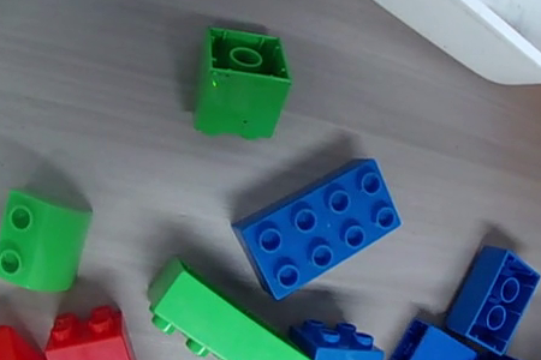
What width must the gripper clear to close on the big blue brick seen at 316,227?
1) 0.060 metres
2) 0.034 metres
2)
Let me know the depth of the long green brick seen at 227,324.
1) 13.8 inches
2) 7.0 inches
2)
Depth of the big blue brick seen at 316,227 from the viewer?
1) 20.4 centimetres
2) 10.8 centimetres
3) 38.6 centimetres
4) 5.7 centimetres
1)
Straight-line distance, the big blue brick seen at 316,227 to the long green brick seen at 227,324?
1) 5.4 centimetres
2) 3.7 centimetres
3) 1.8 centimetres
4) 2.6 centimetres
1)
